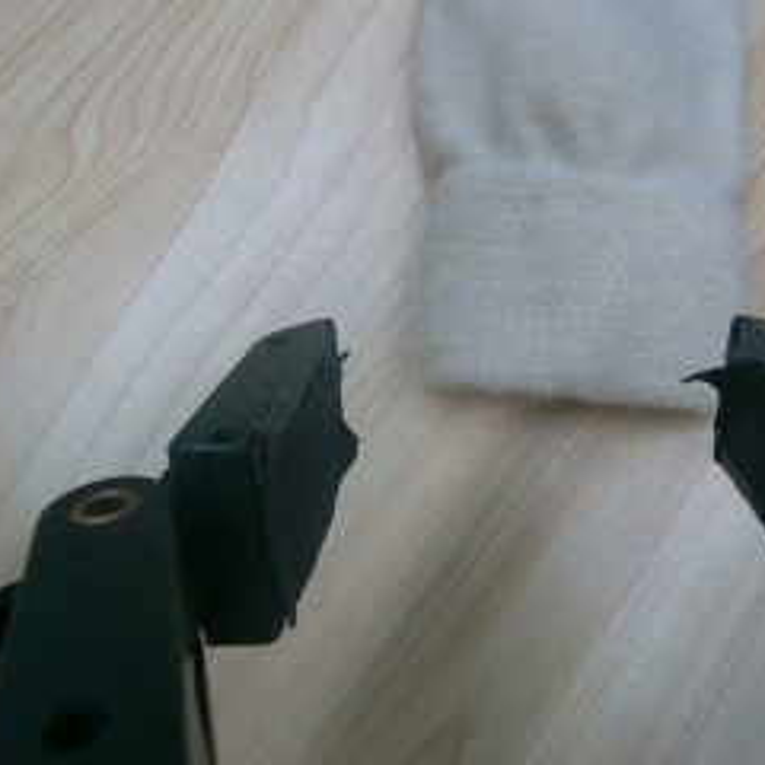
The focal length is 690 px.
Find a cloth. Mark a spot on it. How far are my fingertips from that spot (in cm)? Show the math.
Where the fingertips would meet: at (518, 352), depth: about 10.8 cm
Cloth: at (578, 90), depth: about 17.4 cm
Ahead = object depth - fingertip depth = 17.4 - 10.8 = 6.6 cm
Right of the fingertips: about 1.8 cm
Down from the fingertips: about -6.9 cm
Total distance = sqrt(ahead^2 + right^2 + down^2) = sqrt(6.6^2 + 1.8^2 + (-6.9)^2) = 9.7 cm
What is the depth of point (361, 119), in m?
0.18
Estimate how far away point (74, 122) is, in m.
0.17
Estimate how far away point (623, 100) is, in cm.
17.4
